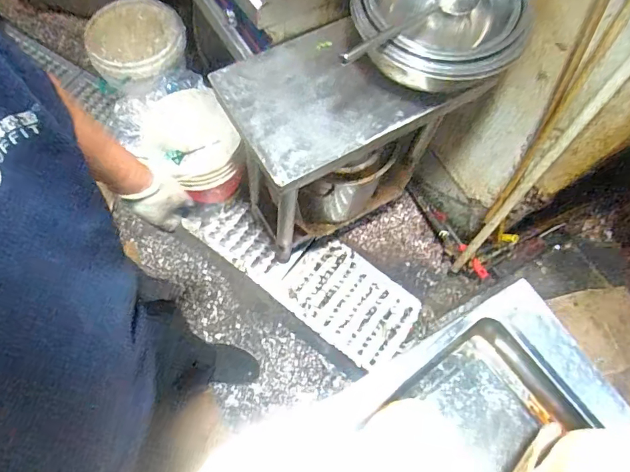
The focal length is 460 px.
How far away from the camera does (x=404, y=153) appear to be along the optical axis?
52.89 inches

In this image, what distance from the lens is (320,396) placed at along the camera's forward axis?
53.29 inches

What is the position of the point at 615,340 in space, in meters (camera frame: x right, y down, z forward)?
(0.970, 0.334, 1.557)

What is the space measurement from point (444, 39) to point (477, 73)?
253 millimetres

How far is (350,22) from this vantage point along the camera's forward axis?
992 mm

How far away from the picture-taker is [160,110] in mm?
1349

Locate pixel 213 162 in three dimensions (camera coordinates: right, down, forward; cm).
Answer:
(-32.1, -23.1, 142.3)

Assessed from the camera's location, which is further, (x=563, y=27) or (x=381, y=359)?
(x=381, y=359)

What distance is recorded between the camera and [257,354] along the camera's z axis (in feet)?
4.54

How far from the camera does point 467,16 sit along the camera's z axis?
3.459 ft

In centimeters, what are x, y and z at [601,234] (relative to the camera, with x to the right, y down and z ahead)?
(101.9, -0.7, 169.3)

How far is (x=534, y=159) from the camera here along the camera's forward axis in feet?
3.75

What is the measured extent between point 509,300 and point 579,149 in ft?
1.76

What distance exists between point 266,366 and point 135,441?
1.01m

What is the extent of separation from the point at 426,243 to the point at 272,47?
2.906ft

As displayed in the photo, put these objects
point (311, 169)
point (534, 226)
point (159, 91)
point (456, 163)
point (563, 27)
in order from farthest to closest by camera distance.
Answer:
point (534, 226) → point (456, 163) → point (159, 91) → point (563, 27) → point (311, 169)

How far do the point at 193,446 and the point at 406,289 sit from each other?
0.80 meters

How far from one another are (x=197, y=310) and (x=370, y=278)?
568 millimetres

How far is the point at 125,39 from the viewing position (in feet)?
5.14

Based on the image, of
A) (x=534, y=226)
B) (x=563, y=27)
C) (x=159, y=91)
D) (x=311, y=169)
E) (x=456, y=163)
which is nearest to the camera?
(x=311, y=169)

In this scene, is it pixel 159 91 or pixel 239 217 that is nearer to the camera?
pixel 159 91

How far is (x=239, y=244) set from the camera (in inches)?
60.23

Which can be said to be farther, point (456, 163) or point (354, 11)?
point (456, 163)
